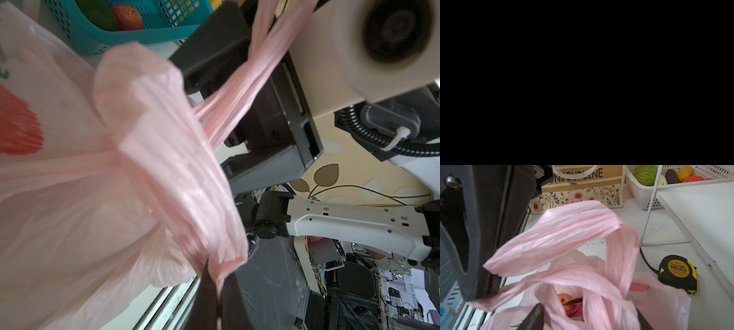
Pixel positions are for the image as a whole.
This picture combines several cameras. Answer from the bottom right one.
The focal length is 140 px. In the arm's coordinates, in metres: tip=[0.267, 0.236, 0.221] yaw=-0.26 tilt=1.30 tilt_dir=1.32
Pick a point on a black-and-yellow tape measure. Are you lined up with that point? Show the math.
Black-and-yellow tape measure: at (678, 273)
Where the gripper would land if lowered straight down: (582, 311)
Offset right in the image ≈ 0.198 m
Offset up in the image ≈ 0.128 m
Image right, in the arm's axes = (cos(yaw), sin(yaw)) = (cos(-0.26), sin(-0.26)) = (0.966, -0.257)
Image up, in the arm's axes = (-sin(yaw), cos(yaw)) = (0.257, 0.966)
Move = offset right * image right + offset up * image up = 0.198 * (0.966, -0.257) + 0.128 * (0.257, 0.966) = (0.224, 0.073) m
New position = tip + move = (0.267, 0.236) + (0.224, 0.073) = (0.491, 0.309) m
Distance to move = sqrt(0.224^2 + 0.073^2) = 0.236 m
Lined up (within 0.02 m)? 0.236 >= 0.02, so no
